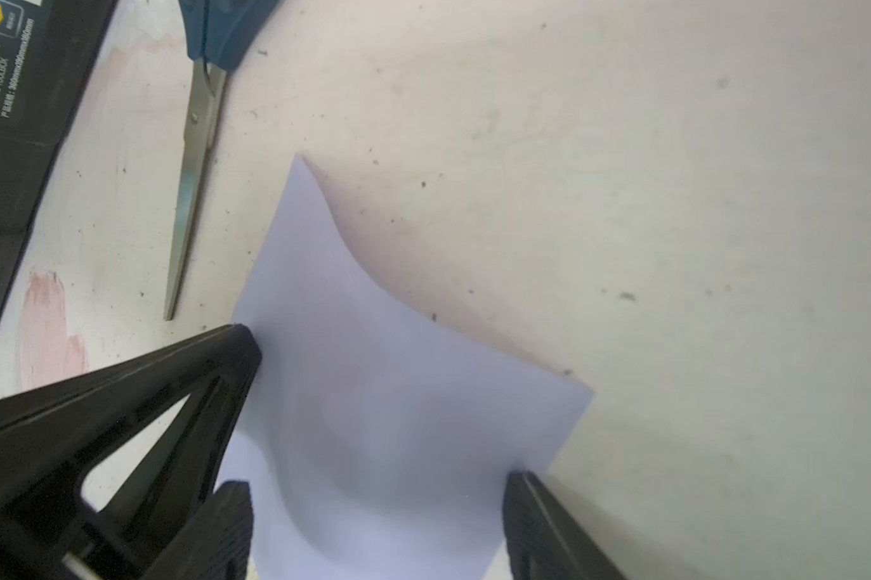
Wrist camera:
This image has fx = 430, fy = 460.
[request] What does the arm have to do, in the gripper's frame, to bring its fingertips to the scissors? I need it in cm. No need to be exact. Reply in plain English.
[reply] I can touch the scissors with my fingertips by moving 5cm left, 9cm up and 11cm forward.
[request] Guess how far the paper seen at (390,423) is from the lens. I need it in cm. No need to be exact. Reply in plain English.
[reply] The distance between the lens and the paper is 12cm.
